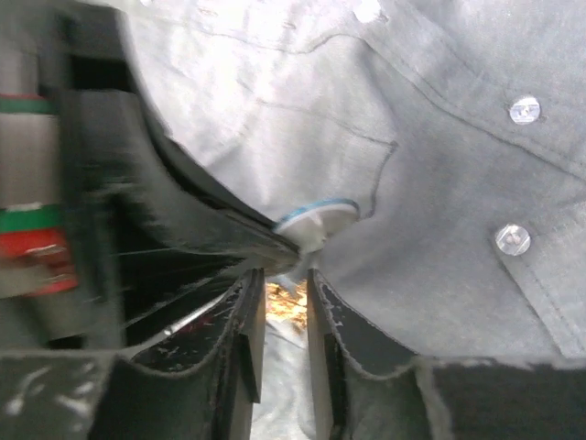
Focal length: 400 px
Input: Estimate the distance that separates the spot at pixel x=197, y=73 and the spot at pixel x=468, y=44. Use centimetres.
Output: I get 20.5 centimetres.
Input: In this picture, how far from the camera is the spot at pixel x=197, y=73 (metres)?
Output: Depth: 0.316 metres.
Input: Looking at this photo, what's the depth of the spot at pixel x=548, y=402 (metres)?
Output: Close to 0.031 metres.
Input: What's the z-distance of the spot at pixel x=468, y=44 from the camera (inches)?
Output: Depth: 7.7 inches.
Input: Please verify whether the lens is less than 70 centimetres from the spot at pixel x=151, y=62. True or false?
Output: true
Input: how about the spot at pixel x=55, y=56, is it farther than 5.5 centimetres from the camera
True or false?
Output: true
